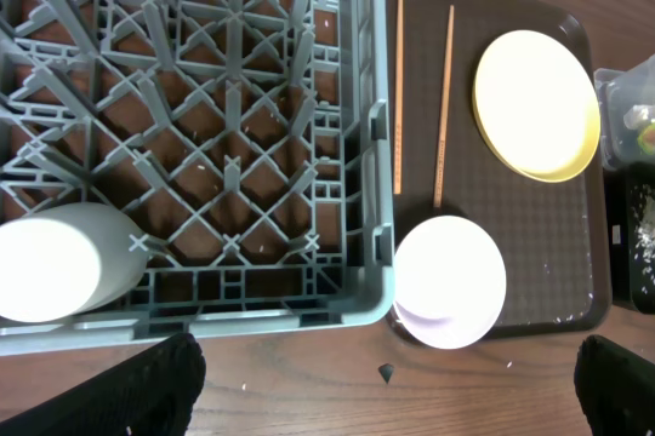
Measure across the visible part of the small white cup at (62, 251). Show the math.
Real size ≈ 6.0 cm
Edges: (51, 210), (78, 311)
Size in pixels = sqrt((78 - 51)^2 + (311 - 210)^2) = 105 px
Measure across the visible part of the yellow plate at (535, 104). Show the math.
Real size ≈ 18.0 cm
Edges: (536, 33), (536, 179)
Size in pixels = 179 - 33 = 146 px
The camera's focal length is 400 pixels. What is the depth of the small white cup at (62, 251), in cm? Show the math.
Depth = focal length * real size / size in pixels = 400 * 6.0 / 105 = 22.9 cm
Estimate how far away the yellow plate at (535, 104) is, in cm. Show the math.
Depth = focal length * real size / size in pixels = 400 * 18.0 / 146 = 49.3 cm
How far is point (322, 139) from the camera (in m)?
0.37
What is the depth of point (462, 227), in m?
0.37
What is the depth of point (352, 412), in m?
0.36
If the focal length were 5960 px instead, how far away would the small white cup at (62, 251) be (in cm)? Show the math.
Depth = focal length * real size / size in pixels = 5960 * 6.0 / 105 = 340.6 cm
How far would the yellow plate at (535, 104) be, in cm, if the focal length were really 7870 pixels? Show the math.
Depth = focal length * real size / size in pixels = 7870 * 18.0 / 146 = 970.3 cm
